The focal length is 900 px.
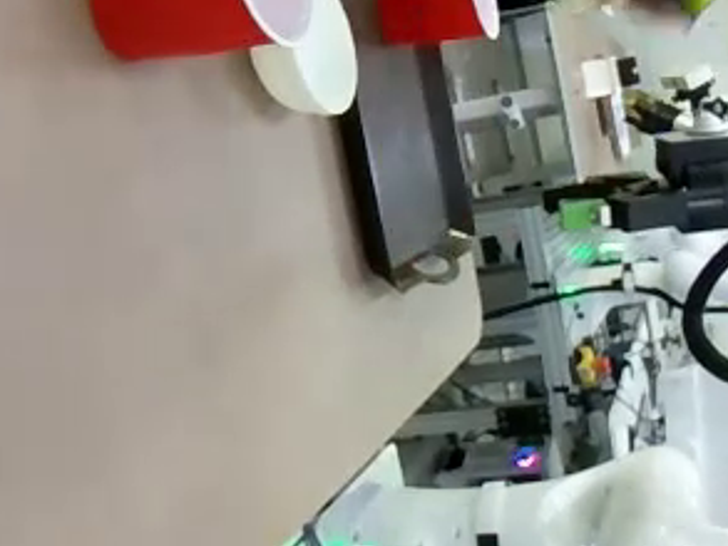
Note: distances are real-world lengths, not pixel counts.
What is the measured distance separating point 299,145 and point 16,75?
340mm

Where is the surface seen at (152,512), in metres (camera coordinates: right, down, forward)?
(-0.127, 0.144, 0.520)

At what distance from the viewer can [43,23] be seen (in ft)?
1.563

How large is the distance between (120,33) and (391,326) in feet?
1.545

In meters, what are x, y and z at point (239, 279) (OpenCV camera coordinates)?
(-0.090, 0.005, 0.649)

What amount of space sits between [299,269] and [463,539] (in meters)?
0.399

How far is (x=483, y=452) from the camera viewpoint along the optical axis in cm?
285.6

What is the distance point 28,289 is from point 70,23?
16.6 cm

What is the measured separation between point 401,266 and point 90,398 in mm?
421

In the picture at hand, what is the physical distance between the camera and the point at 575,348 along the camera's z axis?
2454mm

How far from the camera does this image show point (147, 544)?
0.514m

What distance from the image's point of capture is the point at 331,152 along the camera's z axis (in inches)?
32.29

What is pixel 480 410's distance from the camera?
2.858m

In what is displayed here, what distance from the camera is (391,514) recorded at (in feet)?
3.299

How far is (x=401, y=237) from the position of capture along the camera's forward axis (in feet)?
2.844

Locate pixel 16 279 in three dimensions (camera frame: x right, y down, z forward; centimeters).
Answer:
(-17.8, 0.3, 43.9)

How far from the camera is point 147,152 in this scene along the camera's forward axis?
56.2cm
